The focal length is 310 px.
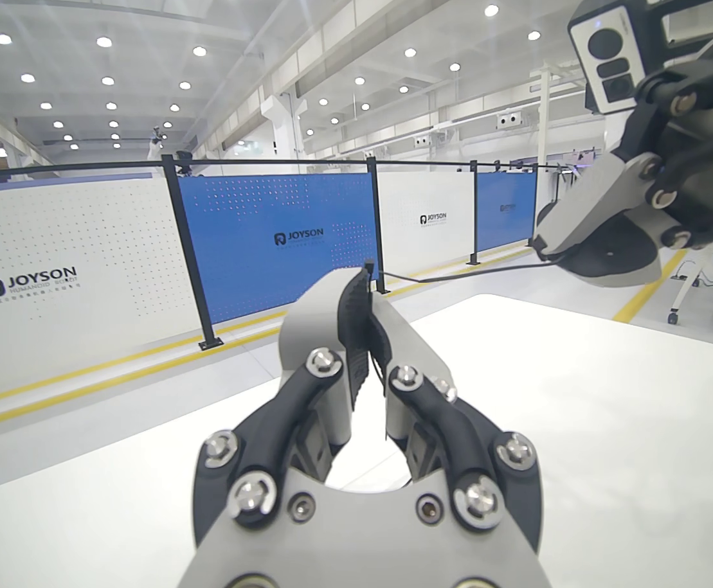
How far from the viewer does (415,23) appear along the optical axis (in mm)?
4408

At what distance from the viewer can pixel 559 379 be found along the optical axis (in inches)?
16.24

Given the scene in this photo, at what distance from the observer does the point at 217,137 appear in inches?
252.76

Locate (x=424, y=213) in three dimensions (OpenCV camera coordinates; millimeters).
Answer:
(663, -786, 2955)

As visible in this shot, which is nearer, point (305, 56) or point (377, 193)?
point (377, 193)

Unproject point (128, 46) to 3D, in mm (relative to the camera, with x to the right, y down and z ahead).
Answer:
(-3179, -3427, 4023)

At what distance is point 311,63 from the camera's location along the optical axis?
4856 mm

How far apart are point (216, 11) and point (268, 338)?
4504mm

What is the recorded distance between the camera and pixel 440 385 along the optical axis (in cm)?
9.0

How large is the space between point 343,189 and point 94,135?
22.699 feet

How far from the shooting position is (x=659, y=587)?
0.565 ft

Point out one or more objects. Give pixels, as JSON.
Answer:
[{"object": "tie", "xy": [478, 271]}]

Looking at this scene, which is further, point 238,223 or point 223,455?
point 238,223

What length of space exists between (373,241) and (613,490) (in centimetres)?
246.5

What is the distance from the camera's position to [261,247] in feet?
7.008

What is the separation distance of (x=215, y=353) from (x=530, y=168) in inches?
170.56

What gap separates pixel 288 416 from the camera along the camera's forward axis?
0.080 meters

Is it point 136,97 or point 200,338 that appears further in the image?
point 136,97
